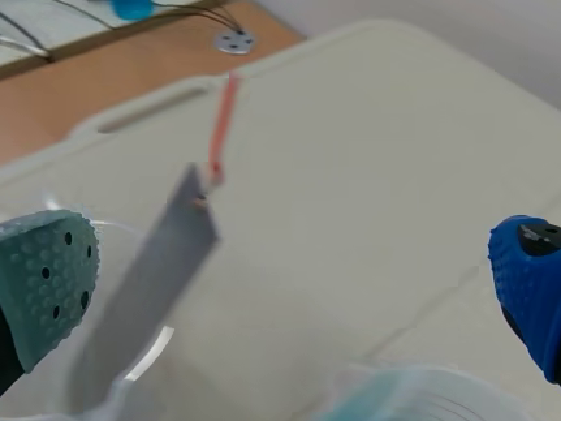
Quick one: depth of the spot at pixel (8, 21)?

86.9 centimeters, roughly.

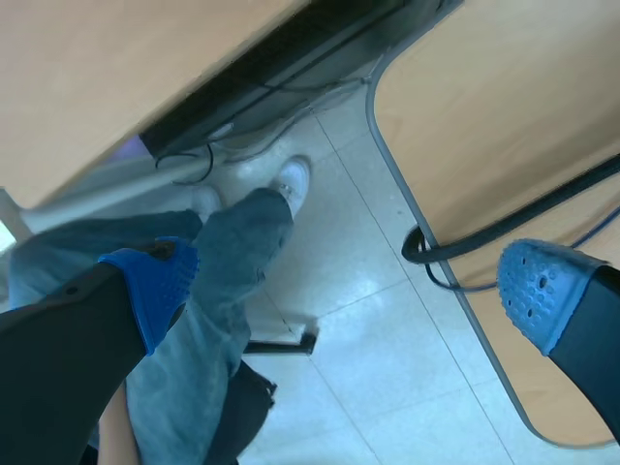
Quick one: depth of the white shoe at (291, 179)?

110.3 centimeters, roughly.

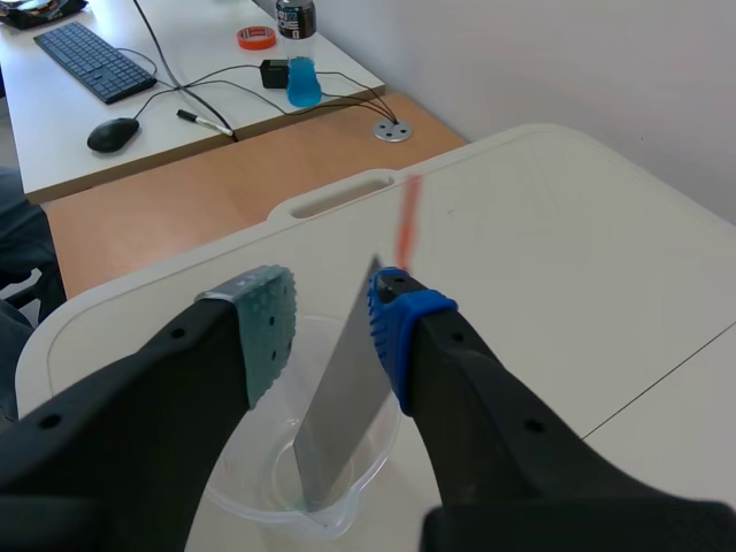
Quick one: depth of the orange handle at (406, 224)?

38.6 centimeters, roughly.

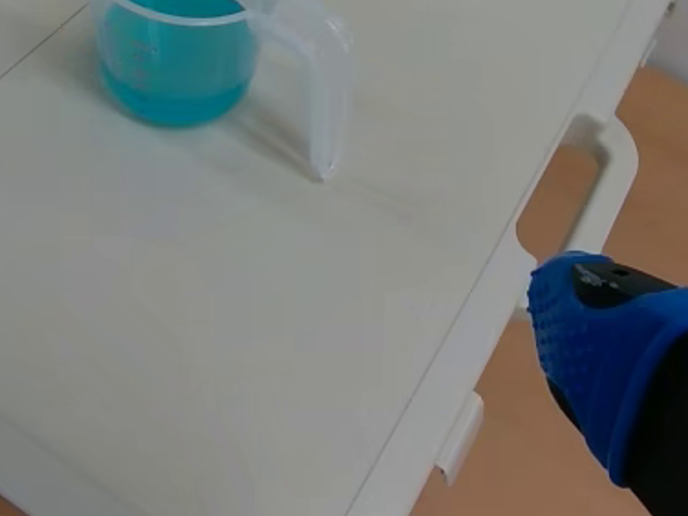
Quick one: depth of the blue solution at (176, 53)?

29.9 centimeters, roughly.

